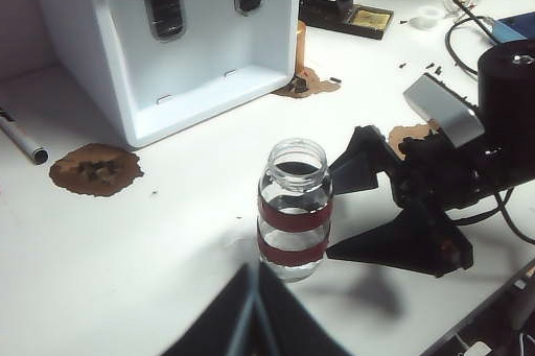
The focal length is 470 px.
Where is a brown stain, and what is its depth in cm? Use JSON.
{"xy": [98, 169], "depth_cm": 55.1}
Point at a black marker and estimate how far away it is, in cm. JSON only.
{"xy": [0, 117], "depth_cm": 61.2}
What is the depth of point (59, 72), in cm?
70.1
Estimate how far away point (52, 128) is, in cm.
60.8
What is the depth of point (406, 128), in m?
0.588
